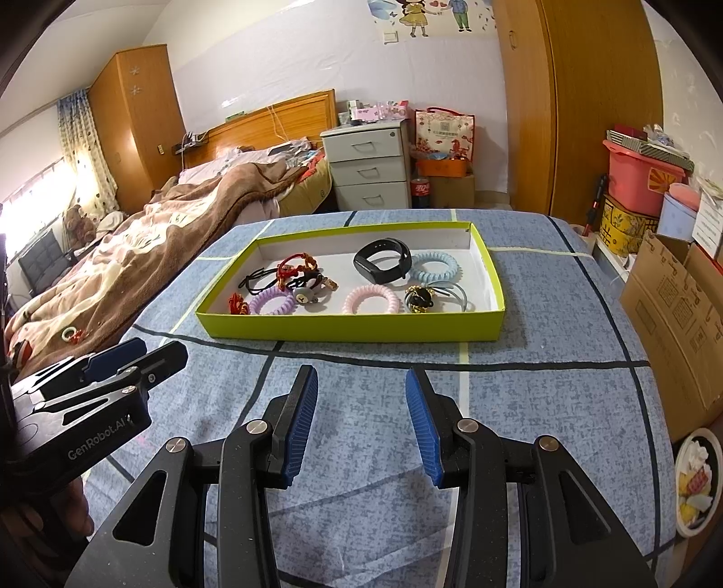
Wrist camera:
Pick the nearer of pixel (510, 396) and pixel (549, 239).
pixel (510, 396)

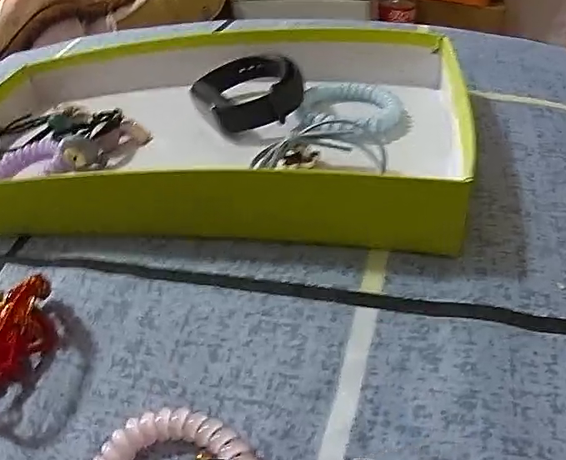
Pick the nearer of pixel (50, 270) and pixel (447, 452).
pixel (447, 452)

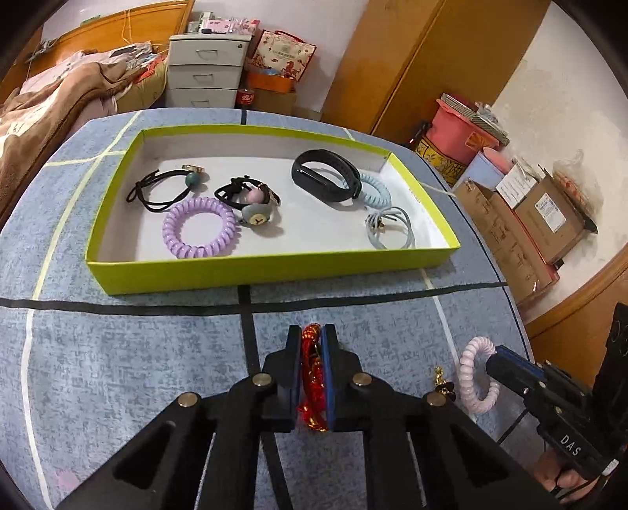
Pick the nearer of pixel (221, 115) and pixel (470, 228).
pixel (221, 115)

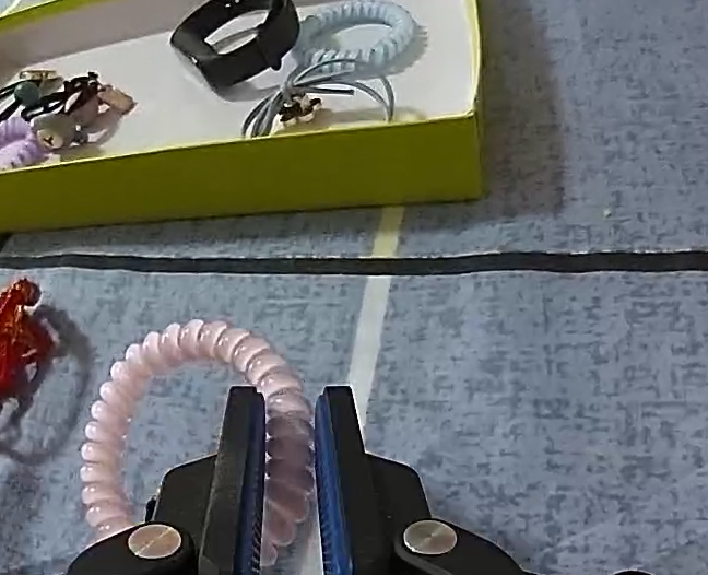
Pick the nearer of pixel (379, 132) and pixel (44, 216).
pixel (379, 132)

